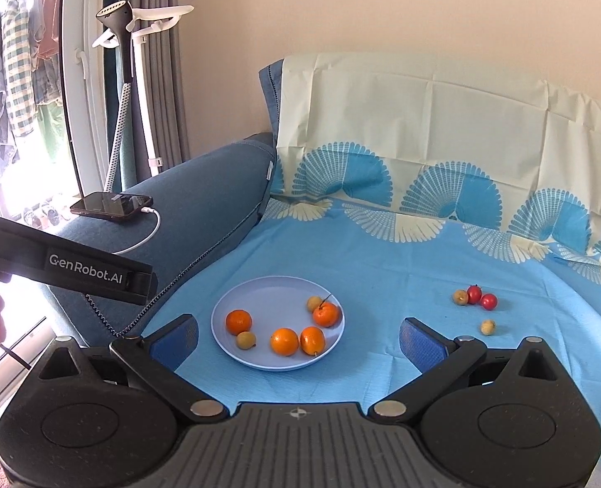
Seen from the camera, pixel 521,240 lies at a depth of 62 centimetres.
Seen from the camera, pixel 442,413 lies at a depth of 5 centimetres.
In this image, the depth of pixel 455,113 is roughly 65 centimetres.
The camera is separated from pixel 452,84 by 63 centimetres.
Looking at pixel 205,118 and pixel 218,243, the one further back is pixel 205,118.
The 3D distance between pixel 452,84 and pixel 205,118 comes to 87 centimetres.
